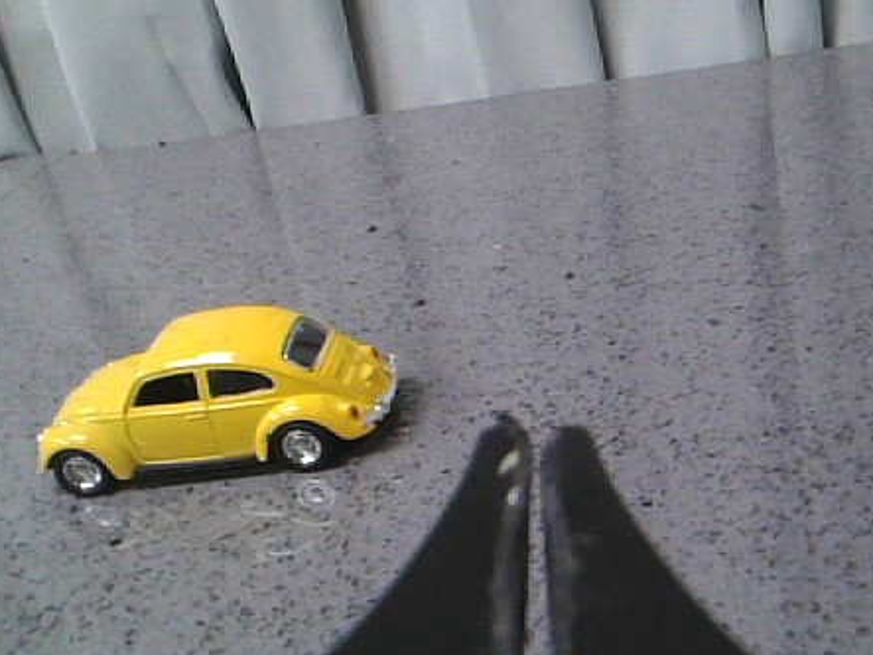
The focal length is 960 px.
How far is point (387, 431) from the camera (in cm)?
30.5
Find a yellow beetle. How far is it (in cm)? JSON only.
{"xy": [237, 381], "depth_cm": 28.8}
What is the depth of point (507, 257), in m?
0.411
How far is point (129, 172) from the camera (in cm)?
61.9
